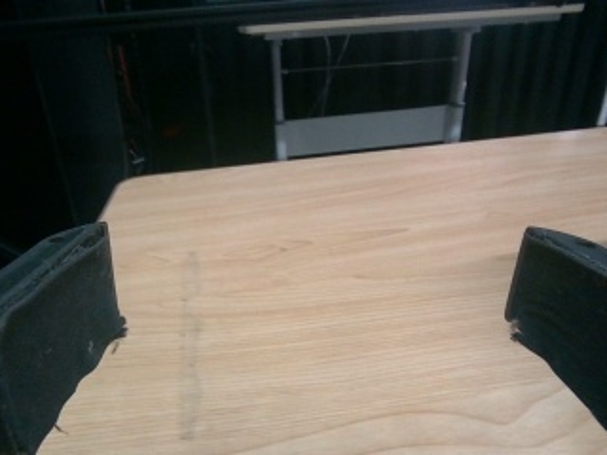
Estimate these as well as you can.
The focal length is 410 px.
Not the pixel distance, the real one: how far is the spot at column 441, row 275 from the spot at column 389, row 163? The distance is about 217 millimeters.
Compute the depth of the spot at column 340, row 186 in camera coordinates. I'd estimate 393 millimeters.
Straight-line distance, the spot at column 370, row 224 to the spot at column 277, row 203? About 88 millimeters, straight-line.
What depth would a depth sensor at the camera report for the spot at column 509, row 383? 178 millimeters from the camera.
